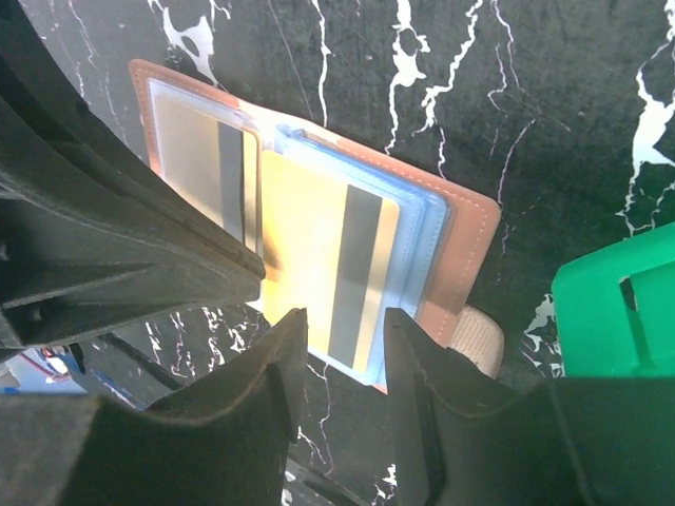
How far off is pixel (371,377) from whoever took this picture? In inches, please.
=> 7.5 inches
When you look at this photo, can you tell me which of the two, pixel (486,59) or pixel (424,230), is positioned farther away from the camera that took it?
=> Pixel (424,230)
Pixel (159,312) and pixel (367,436): which of them is farther from the lens?
=> Pixel (367,436)
distance from camera to pixel (17,111)? In inches, please.
=> 4.8 inches
At what distance from the camera does pixel (618,339) appear? In inches, please.
=> 3.4 inches
Now find how far pixel (618,339) is from pixel (424,230). In inches, please.
=> 2.8 inches
